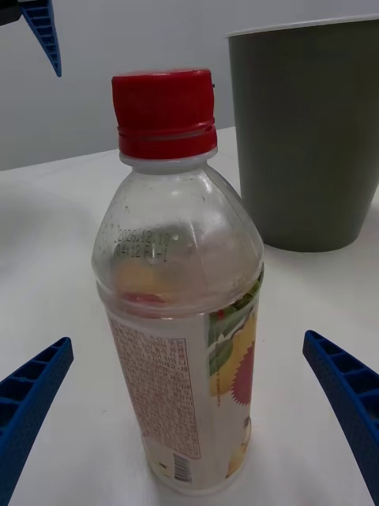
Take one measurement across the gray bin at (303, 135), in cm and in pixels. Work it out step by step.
True size ≈ 23.5 cm
Edges: (302, 22), (321, 252)
Size in the image = √((321 - 302)² + (252 - 22)²) = 231 px
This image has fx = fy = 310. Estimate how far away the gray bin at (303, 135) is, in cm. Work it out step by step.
Distance = focal length · true size / size in the image = 310 · 23.5 / 231 = 31.5 cm
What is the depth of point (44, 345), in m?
0.275
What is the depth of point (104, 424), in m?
0.210
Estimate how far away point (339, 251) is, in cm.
37.8
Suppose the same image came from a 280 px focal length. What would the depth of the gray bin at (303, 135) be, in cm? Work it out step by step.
Distance = focal length · true size / size in the image = 280 · 23.5 / 231 = 28.5 cm
